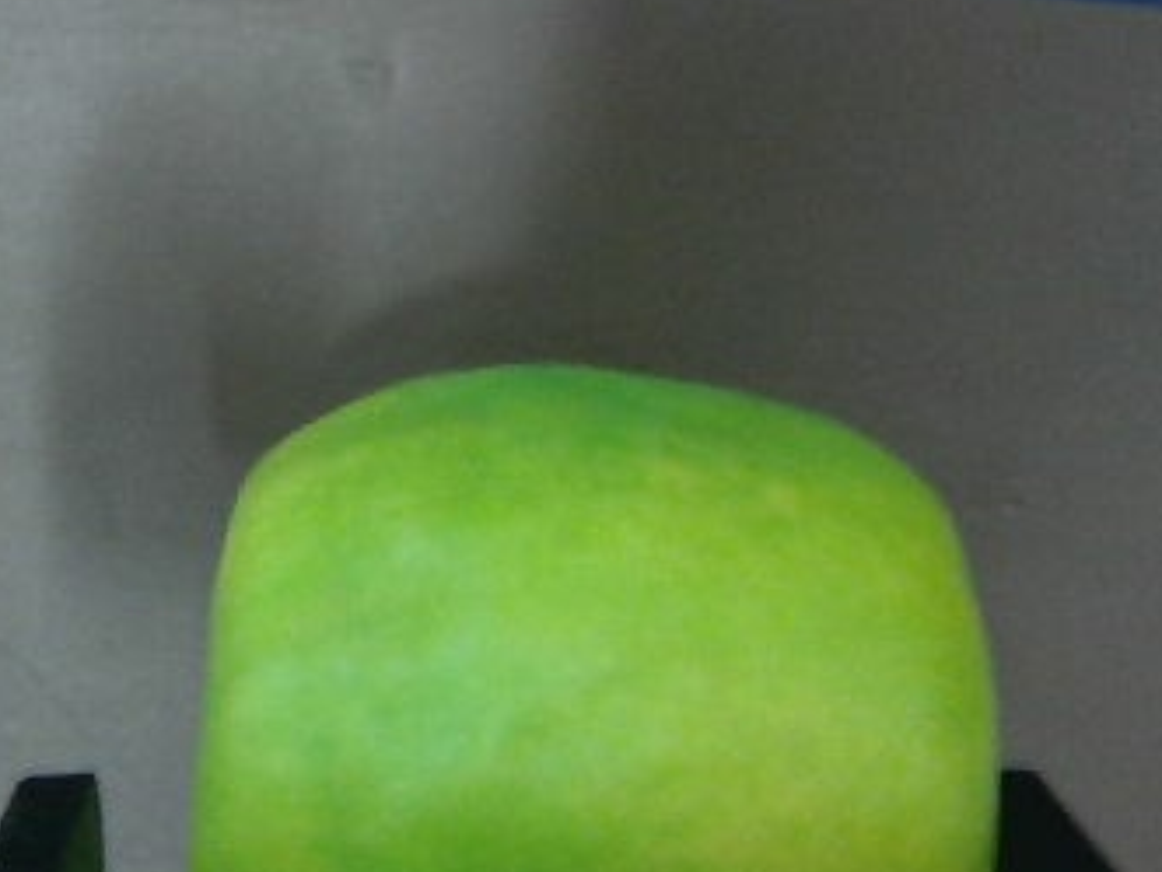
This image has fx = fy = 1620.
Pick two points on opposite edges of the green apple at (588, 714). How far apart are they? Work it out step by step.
True size ≈ 6.5 cm
Edge pixels: (208, 714), (992, 714)
Apparent size = 992 - 208 = 784 px
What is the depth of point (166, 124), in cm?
17.7
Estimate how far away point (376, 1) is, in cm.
17.3
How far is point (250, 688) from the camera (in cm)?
13.4
